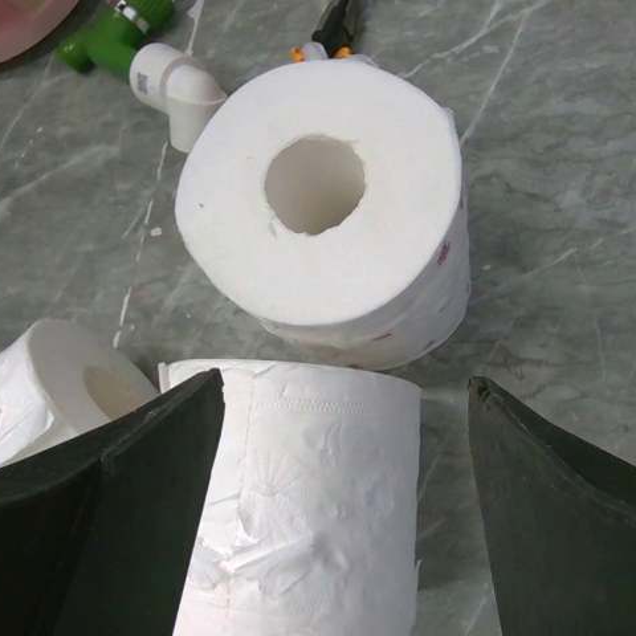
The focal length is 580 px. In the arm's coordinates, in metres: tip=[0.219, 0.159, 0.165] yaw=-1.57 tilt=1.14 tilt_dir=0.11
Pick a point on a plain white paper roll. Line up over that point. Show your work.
Plain white paper roll: at (302, 504)
Where the gripper would land: (394, 414)
Error right in the image: about -0.028 m
Error up in the image: about -0.032 m
Image right, in the arm's axes = (cos(yaw), sin(yaw)) = (cos(-1.57), sin(-1.57)) = (0.001, -1.000)
Image up, in the arm's axes = (-sin(yaw), cos(yaw)) = (1.000, 0.001)
Move = error right * image right + error up * image up = -0.028 * (0.001, -1.000) + (-0.032) * (1.000, 0.001) = (-0.032, 0.028) m
Goal = tip + move = (0.219, 0.159) + (-0.032, 0.028) = (0.187, 0.187) m
Length of the move = sqrt((-0.032)^2 + 0.028^2) = 0.043 m
Lined up already (within 0.02 m)? 0.043 >= 0.02, so no
